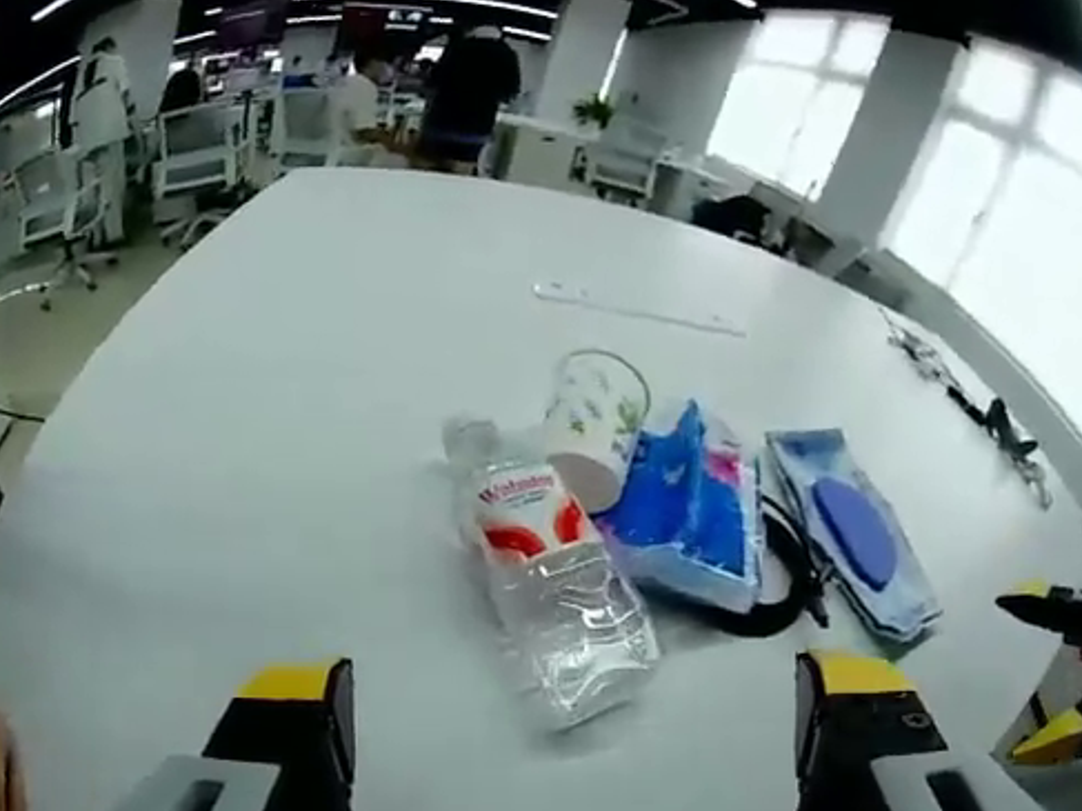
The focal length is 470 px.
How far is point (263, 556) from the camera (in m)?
0.206
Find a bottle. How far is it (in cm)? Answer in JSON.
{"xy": [560, 643], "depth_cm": 20.1}
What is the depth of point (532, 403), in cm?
35.1
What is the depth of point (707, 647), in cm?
24.0
